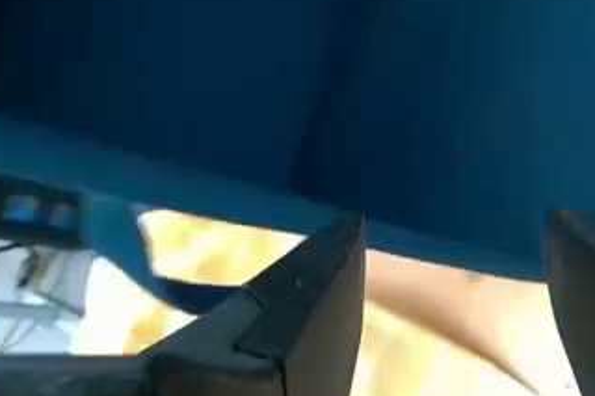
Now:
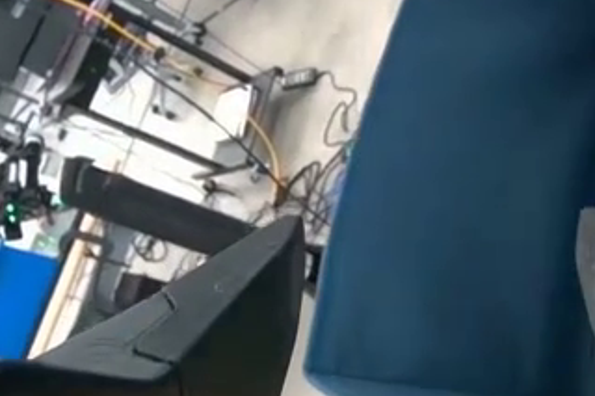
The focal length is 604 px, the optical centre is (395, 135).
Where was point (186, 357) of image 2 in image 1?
on the gripper
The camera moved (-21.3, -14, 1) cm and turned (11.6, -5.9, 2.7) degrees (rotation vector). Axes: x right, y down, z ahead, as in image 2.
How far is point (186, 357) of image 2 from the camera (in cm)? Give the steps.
In image 1: it moves with the camera, so can't triangulate
Depth ≈ 6.0 cm
